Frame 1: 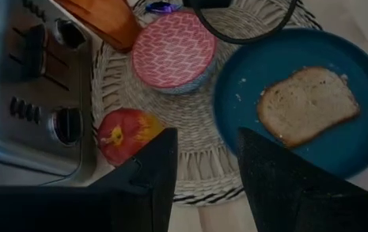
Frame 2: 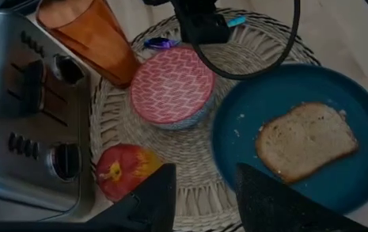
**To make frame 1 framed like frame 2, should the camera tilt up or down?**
up

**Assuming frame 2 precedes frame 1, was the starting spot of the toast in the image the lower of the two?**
yes

